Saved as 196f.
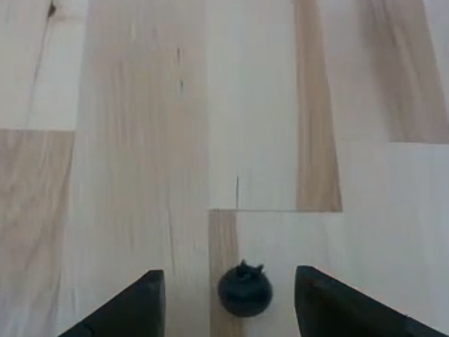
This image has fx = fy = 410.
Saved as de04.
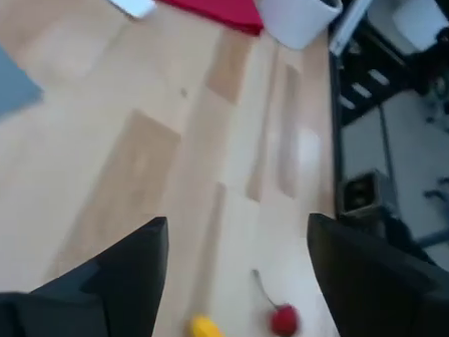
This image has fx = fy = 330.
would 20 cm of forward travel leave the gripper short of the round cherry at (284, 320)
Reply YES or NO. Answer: NO
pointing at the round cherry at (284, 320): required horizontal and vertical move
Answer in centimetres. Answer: 4.7 cm to the right, 12.7 cm down
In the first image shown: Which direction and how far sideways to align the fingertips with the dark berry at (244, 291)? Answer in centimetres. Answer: 0.5 cm to the right
